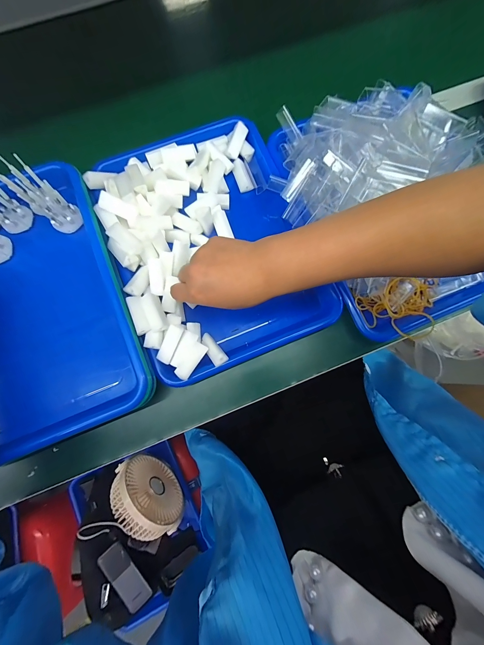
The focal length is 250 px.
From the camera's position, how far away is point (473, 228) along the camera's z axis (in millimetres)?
177

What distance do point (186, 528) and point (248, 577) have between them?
1.672 feet

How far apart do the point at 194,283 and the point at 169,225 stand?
138 mm

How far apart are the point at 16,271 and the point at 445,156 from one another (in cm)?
57.9

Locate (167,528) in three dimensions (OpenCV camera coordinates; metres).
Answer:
(-0.142, 0.395, 0.486)

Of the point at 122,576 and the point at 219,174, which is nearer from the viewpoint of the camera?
the point at 219,174

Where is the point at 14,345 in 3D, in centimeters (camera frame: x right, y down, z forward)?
(-31.5, 3.2, 35.2)

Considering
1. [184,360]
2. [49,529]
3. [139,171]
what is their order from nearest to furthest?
[184,360], [139,171], [49,529]

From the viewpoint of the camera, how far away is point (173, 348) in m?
0.30

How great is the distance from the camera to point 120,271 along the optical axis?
0.33 m

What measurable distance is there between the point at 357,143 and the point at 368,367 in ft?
1.06

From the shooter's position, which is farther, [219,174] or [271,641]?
[219,174]

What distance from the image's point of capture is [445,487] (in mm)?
180

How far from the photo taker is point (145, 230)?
12.61 inches

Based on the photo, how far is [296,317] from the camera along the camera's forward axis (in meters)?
0.34

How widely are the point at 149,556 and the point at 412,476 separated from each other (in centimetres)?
60.4

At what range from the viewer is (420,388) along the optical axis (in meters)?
0.31

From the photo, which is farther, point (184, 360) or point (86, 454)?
point (86, 454)

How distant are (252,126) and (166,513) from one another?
688mm

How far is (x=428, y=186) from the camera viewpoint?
0.19 metres

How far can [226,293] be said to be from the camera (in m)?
0.25

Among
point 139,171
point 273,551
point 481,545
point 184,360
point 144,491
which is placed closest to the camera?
point 481,545

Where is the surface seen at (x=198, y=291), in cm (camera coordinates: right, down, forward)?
(-4.3, -3.0, 25.3)
